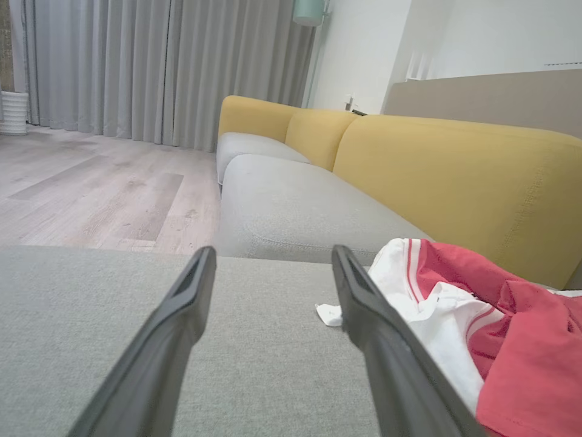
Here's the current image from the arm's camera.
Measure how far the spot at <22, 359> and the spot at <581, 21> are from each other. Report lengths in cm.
179.5 centimetres
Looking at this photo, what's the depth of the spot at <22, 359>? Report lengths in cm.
19.8 centimetres
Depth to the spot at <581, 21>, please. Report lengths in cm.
112.6 centimetres
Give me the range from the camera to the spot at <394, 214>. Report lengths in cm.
97.7 centimetres
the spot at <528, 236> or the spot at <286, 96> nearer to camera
The spot at <528, 236>
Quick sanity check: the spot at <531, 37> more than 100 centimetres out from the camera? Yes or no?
Yes
